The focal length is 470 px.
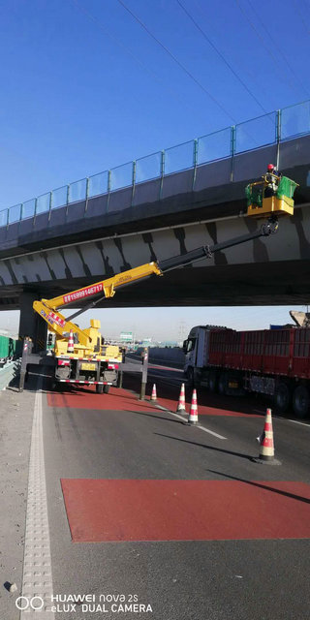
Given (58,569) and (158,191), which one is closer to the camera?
(58,569)

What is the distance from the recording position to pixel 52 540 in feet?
14.4

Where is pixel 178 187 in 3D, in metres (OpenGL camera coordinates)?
(0.90, 4.65, -18.03)

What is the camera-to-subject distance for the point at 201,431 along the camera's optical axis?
10.8 meters

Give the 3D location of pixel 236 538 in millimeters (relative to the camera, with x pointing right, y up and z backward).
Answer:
(809, -2254, -4691)

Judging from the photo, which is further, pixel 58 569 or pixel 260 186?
pixel 260 186

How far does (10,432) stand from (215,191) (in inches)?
417

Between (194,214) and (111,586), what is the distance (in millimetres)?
15005

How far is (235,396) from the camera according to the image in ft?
71.8

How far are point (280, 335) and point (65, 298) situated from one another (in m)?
8.15

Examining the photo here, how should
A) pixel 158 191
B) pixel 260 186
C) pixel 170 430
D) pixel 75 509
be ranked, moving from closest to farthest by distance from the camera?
pixel 75 509 < pixel 170 430 < pixel 260 186 < pixel 158 191

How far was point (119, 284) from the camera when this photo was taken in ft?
56.3

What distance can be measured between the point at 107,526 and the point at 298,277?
1810cm

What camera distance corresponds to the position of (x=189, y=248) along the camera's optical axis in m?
19.1

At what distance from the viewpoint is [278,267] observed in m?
18.5

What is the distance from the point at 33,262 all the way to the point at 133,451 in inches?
928

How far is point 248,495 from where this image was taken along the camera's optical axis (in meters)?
6.09

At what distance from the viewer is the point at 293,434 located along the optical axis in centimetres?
1155

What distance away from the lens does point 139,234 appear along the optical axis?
21.2 meters

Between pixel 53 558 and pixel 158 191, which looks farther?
pixel 158 191

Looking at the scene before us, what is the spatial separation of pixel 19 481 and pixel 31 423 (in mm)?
4352

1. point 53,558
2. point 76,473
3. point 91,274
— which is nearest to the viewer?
point 53,558

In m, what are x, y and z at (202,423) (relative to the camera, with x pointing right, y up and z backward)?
(1.22, -2.90, -12.09)
